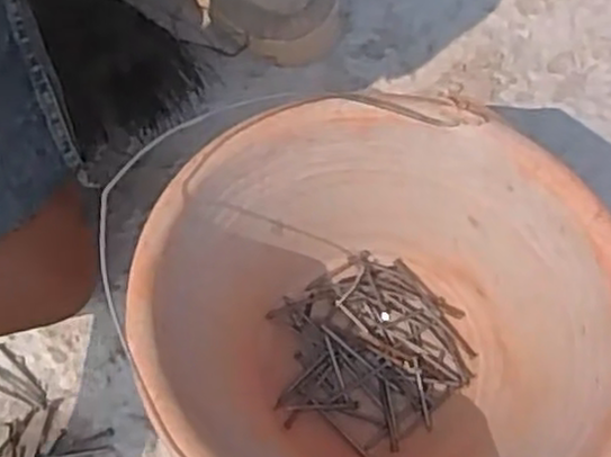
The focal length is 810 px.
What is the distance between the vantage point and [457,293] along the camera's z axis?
1.872 feet

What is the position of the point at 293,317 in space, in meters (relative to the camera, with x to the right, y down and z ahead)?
(-0.009, 0.065, 0.582)

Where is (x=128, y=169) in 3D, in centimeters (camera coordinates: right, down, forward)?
(-13.2, -4.4, 60.3)

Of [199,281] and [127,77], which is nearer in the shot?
[199,281]

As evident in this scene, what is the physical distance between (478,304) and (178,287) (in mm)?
219

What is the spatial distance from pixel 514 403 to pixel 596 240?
137 mm

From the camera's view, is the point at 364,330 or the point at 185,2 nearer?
the point at 364,330

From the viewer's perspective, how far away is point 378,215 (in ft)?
1.705

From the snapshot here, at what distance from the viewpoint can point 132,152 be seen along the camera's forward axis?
0.602 metres

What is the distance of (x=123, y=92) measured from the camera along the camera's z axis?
23.74 inches

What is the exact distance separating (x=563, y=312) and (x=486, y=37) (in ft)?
0.948

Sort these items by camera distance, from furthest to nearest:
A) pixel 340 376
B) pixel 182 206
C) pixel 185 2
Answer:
pixel 185 2, pixel 340 376, pixel 182 206

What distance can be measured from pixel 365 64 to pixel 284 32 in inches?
3.17

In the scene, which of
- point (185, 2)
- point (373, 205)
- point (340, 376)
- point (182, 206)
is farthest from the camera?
point (185, 2)

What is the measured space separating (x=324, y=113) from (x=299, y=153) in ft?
0.093

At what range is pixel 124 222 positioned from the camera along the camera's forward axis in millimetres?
607

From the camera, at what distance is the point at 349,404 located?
56.3cm

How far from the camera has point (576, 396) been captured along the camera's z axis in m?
0.441

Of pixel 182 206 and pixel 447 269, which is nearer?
pixel 182 206

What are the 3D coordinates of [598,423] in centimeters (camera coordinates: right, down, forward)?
(14.6, 9.8, 41.0)

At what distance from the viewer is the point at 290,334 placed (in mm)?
580

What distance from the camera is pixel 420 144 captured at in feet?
1.509

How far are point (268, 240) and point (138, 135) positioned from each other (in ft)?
0.492
